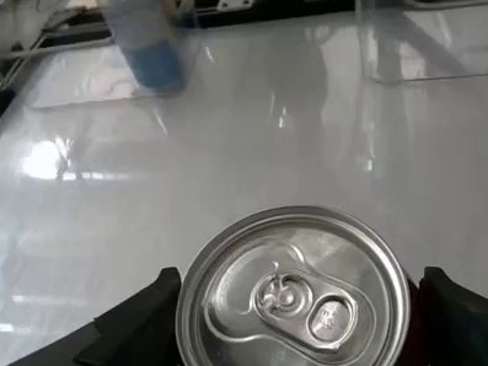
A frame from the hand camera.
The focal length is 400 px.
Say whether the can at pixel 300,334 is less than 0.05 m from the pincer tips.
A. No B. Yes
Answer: B.
